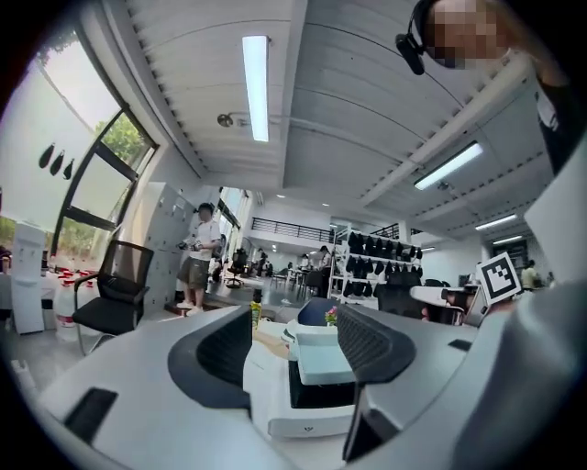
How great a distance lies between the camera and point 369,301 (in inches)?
80.76

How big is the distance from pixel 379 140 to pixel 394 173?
0.739 metres

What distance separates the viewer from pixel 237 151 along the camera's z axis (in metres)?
2.235

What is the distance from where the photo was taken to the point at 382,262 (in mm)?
2331

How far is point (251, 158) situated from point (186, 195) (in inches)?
62.92

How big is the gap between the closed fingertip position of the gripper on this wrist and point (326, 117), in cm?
212.0

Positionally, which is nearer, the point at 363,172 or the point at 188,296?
the point at 188,296

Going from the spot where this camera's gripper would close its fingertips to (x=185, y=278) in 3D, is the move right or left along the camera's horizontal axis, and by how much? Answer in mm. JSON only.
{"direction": "left", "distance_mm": 1798}

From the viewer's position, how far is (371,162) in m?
2.034

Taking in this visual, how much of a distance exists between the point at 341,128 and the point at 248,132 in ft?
4.608

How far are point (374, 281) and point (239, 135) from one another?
338.1 cm

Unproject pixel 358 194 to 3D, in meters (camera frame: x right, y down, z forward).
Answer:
(1.480, -1.006, 3.064)

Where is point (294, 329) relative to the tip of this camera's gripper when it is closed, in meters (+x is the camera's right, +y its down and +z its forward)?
(-0.013, 0.340, 0.412)

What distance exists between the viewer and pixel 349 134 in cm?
148.5

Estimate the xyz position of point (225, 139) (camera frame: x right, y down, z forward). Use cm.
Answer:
(-121.2, -166.5, 192.9)

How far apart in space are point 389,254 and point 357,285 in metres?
1.021

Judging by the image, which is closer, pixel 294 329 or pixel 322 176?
pixel 294 329

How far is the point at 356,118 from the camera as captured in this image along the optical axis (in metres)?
1.380

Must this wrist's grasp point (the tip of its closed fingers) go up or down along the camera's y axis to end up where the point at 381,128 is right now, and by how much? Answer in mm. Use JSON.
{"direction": "up", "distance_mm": 1507}

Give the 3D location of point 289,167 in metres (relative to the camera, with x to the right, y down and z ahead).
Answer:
(-0.132, -1.358, 2.562)

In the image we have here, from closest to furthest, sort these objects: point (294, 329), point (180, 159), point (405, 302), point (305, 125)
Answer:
1. point (294, 329)
2. point (405, 302)
3. point (305, 125)
4. point (180, 159)

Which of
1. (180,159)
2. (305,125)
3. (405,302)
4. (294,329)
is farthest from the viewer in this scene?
(180,159)

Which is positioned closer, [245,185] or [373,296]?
[373,296]

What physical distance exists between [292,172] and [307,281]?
2610 millimetres

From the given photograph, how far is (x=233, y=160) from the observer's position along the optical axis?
246.1 cm

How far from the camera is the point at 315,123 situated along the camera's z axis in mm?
1355

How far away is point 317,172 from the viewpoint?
2.586 meters
